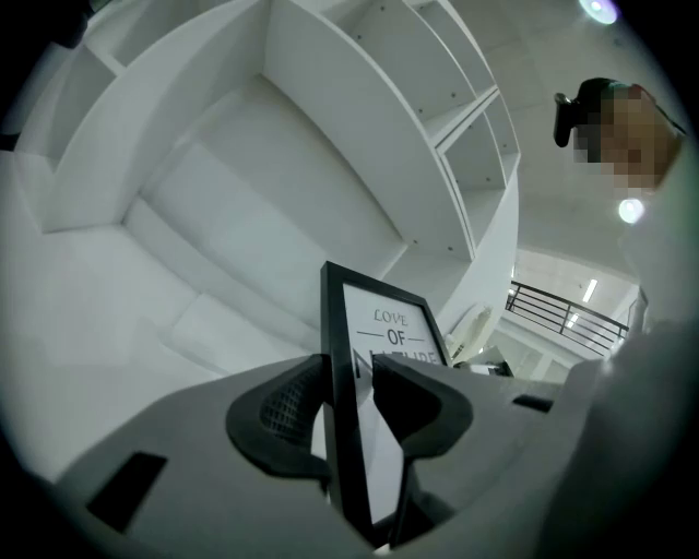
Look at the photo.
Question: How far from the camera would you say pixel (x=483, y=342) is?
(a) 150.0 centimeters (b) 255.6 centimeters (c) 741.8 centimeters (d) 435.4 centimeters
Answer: a

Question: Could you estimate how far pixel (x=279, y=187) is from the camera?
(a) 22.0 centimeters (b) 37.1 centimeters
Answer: b

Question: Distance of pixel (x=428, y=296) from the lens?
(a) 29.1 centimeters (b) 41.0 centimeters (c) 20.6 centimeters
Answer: b

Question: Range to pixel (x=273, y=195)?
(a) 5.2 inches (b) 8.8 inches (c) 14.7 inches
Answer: c

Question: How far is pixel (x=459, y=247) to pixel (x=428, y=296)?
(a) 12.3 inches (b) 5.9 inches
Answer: b

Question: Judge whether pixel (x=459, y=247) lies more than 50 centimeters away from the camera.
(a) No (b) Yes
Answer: a

